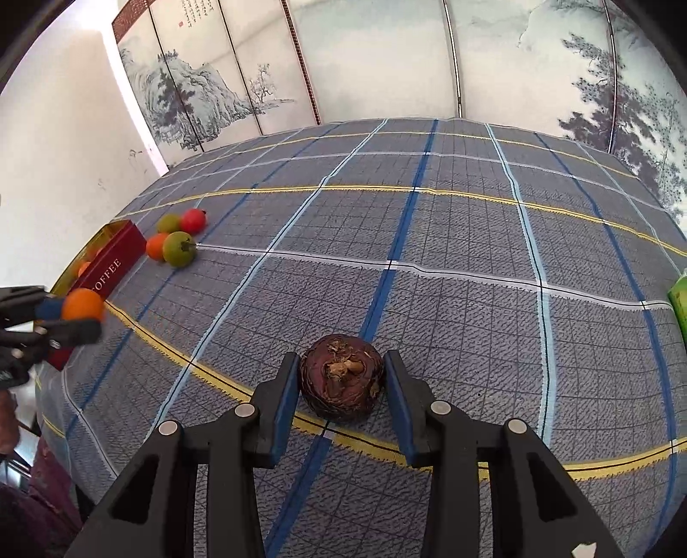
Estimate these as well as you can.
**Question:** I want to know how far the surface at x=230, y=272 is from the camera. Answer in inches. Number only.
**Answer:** 8.2

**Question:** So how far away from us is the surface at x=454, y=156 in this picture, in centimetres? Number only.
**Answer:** 28.2

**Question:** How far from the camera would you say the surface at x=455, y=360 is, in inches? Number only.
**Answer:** 4.8

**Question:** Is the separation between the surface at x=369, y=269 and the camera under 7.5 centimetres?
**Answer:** no

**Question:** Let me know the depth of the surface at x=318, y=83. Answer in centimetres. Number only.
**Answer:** 69.7

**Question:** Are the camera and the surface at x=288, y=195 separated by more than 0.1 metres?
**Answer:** yes

